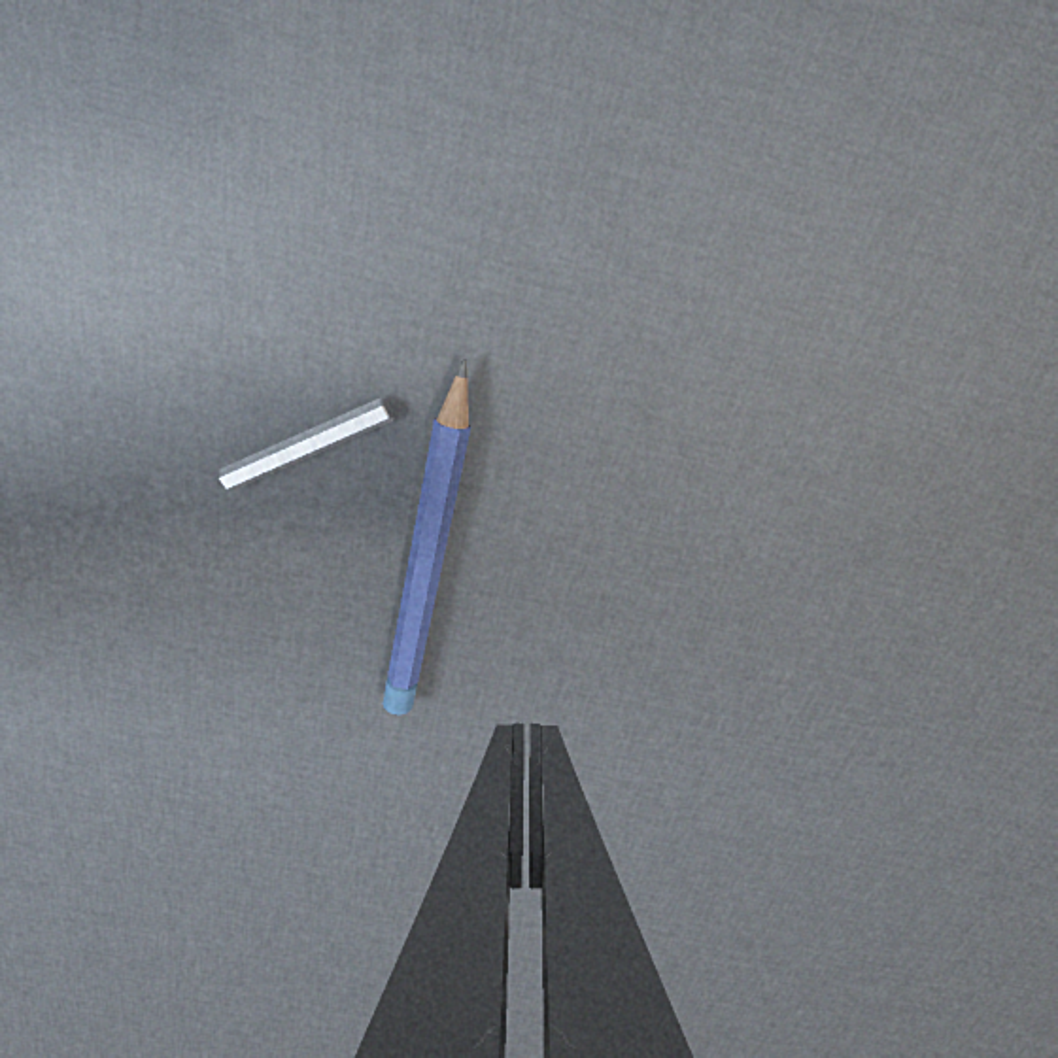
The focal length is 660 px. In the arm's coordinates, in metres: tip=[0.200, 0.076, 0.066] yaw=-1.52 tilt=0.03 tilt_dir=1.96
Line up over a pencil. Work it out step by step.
Pencil: pixel (429, 545)
Spot straight below the gripper: (536, 524)
Error right in the image ≈ -0.030 m
Error up in the image ≈ -0.002 m
Image right, in the arm's axes = (cos(yaw), sin(yaw)) = (cos(-1.52), sin(-1.52)) = (0.051, -0.999)
Image up, in the arm's axes = (-sin(yaw), cos(yaw)) = (0.999, 0.051)
Move = error right × image right + error up × image up = -0.030 × (0.051, -0.999) + (-0.002) × (0.999, 0.051) = (-0.004, 0.030) m
Goal = tip + move = (0.200, 0.076) + (-0.004, 0.030) = (0.196, 0.106) m
Length of the move = √((-0.004)² + 0.030²) = 0.030 m
Lined up before the move (within 0.02 m)? 0.030 ≥ 0.02, so no
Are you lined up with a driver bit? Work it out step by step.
Driver bit: pixel (307, 444)
Spot straight below the gripper: (536, 524)
Error right in the image ≈ -0.062 m
Error up in the image ≈ 0.026 m
Image right, in the arm's axes = (cos(yaw), sin(yaw)) = (cos(-1.52), sin(-1.52)) = (0.051, -0.999)
Image up, in the arm's axes = (-sin(yaw), cos(yaw)) = (0.999, 0.051)
Move = error right × image right + error up × image up = -0.062 × (0.051, -0.999) + 0.026 × (0.999, 0.051) = (0.023, 0.063) m
Goal = tip + move = (0.200, 0.076) + (0.023, 0.063) = (0.223, 0.139) m
Length of the move = √(0.023² + 0.063²) = 0.067 m
Lined up (within 0.02 m)? 0.067 ≥ 0.02, so no
